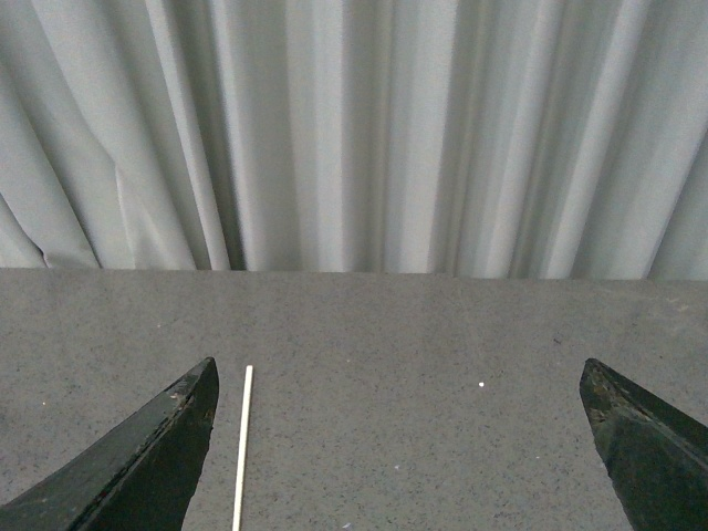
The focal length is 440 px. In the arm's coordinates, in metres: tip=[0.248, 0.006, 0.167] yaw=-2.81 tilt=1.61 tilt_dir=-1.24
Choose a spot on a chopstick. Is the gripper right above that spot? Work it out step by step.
Chopstick: pixel (241, 444)
Spot straight below the gripper: below the image
Gap right in the image: about -0.119 m
Gap up in the image: about 0.208 m
Image right, in the arm's axes = (cos(yaw), sin(yaw)) = (cos(-2.81), sin(-2.81)) = (-0.946, -0.326)
Image up, in the arm's axes = (-sin(yaw), cos(yaw)) = (0.326, -0.946)
Move = gap right * image right + gap up * image up = -0.119 * (-0.946, -0.326) + 0.208 * (0.326, -0.946) = (0.180, -0.158) m
Target = tip + move = (0.248, 0.006) + (0.180, -0.158) = (0.428, -0.152) m
Length of the move = sqrt(0.180^2 + (-0.158)^2) = 0.240 m
Lined up (within 0.02 m)? 0.240 >= 0.02, so no
